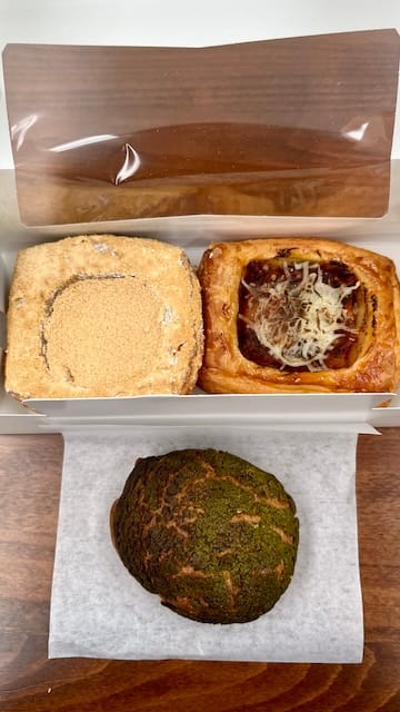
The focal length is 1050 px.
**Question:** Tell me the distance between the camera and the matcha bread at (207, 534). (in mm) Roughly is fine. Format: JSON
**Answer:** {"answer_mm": 528}

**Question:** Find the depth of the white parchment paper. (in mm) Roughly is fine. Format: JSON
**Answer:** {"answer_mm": 562}

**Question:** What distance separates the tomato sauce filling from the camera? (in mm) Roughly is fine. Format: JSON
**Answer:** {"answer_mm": 563}

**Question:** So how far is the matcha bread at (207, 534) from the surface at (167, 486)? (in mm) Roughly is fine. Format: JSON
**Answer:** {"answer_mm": 33}

